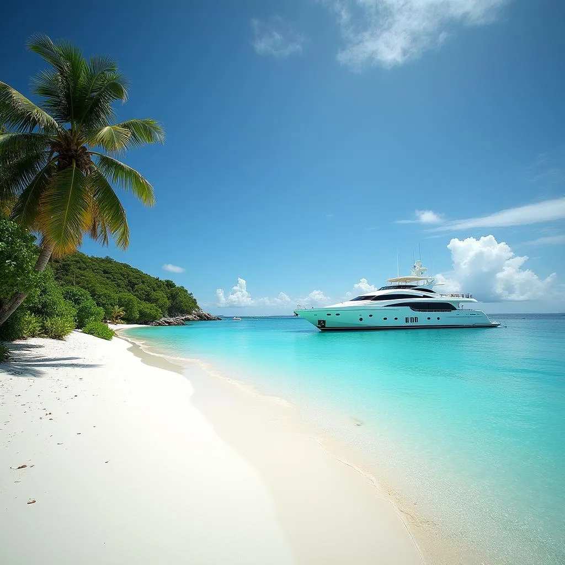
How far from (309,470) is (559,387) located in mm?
10479

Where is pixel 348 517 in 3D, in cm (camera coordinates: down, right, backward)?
(241, 68, -307)

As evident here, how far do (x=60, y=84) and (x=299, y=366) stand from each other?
13.2 meters

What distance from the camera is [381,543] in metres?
2.74

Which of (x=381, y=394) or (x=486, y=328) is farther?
(x=486, y=328)

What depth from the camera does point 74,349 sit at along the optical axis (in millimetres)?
11867

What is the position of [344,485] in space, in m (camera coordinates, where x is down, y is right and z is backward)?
(2.52, 0.77, -3.73)

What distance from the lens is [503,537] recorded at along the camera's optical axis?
3000 millimetres

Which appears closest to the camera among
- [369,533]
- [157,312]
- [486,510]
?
[369,533]

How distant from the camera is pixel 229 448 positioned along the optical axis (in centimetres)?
448

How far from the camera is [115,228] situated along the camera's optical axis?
9977 millimetres

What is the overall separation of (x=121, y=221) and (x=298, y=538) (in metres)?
10.1

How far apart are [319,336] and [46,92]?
2785cm

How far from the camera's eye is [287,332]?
4422 cm

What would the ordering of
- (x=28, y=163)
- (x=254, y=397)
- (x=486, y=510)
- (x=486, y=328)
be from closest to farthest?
(x=486, y=510) < (x=254, y=397) < (x=28, y=163) < (x=486, y=328)

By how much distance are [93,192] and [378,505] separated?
36.1 feet

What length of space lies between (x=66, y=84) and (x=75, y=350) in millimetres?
9293

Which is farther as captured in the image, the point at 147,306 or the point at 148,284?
the point at 148,284

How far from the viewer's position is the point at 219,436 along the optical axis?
4.91 m

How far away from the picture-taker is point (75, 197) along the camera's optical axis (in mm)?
8508

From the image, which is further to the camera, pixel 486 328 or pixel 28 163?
pixel 486 328

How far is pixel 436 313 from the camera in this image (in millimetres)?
37906

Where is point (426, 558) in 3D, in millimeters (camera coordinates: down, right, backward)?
(2415, 1262, -2623)
